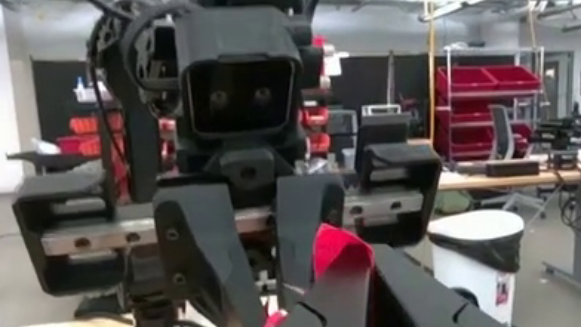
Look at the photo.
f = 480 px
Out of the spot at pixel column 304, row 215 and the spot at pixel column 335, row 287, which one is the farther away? spot at pixel column 304, row 215
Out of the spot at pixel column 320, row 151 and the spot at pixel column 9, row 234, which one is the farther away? spot at pixel column 9, row 234
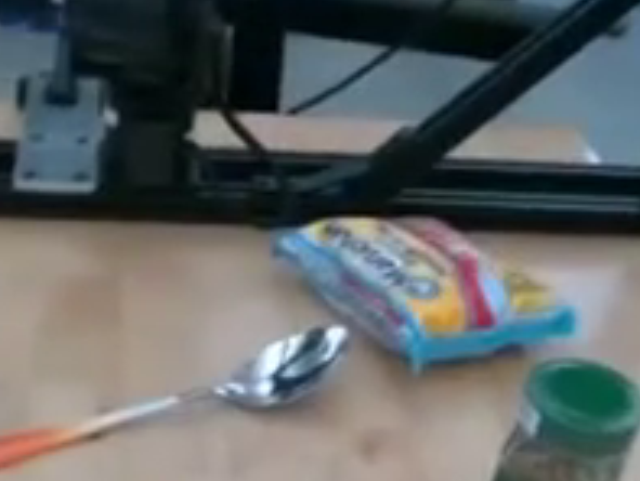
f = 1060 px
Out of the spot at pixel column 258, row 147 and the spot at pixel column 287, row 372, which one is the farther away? spot at pixel column 258, row 147
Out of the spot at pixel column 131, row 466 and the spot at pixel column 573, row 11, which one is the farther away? spot at pixel column 573, row 11
